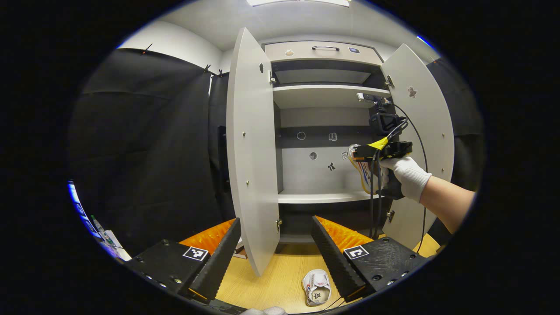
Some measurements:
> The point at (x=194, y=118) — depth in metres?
0.800 metres
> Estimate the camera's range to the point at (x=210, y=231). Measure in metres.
0.104 metres
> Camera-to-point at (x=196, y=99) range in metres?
0.793 metres
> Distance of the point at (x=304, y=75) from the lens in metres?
0.538 metres
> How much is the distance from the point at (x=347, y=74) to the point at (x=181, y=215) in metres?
1.330 metres
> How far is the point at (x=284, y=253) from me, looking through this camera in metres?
0.494 metres
